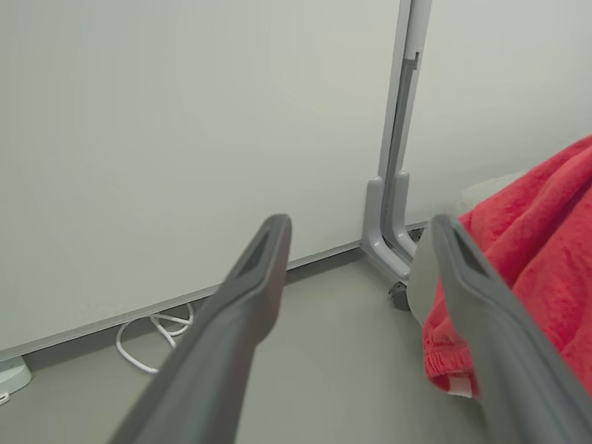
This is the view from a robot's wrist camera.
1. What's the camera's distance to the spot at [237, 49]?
568 mm
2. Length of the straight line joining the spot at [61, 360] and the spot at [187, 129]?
464 mm
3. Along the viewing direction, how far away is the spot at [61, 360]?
734 mm
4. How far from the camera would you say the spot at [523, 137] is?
968 mm
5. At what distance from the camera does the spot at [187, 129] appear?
600 mm
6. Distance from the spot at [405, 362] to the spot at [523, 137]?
727 mm
